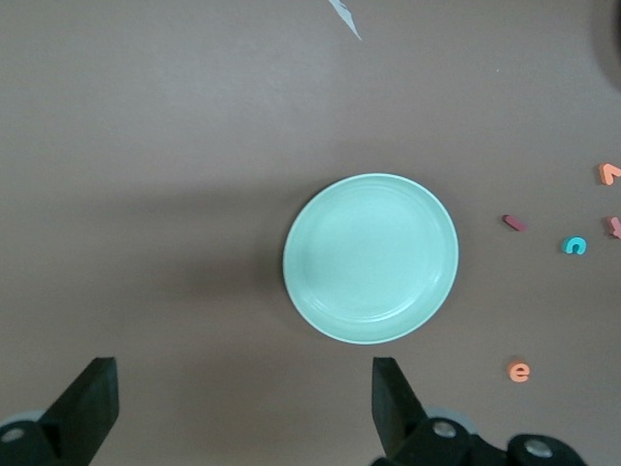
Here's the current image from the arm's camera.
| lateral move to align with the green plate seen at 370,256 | 12.2 cm right |
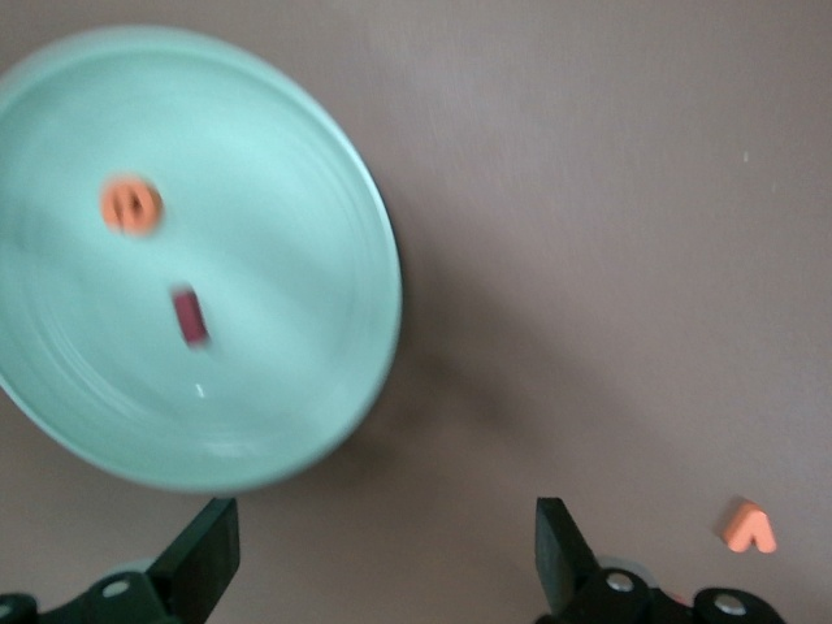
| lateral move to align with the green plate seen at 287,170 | 4.7 cm left |
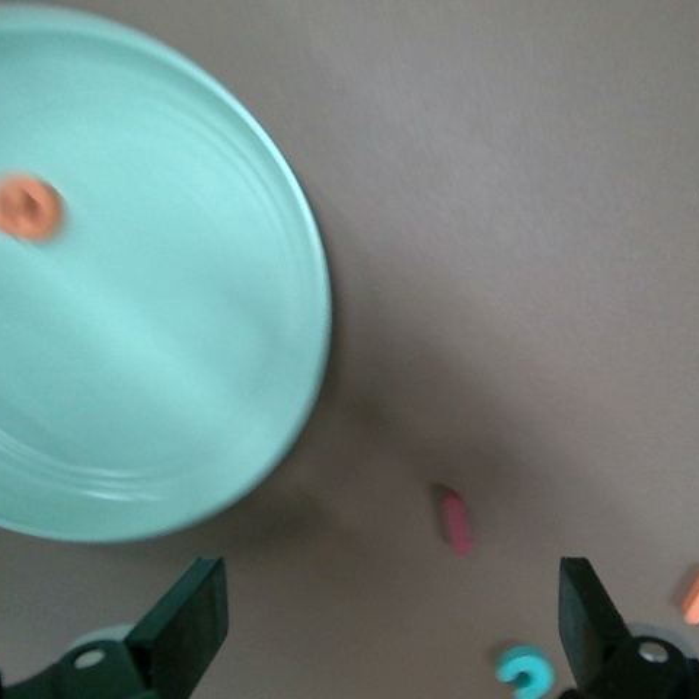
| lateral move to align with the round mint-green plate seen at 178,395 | 9.6 cm left |
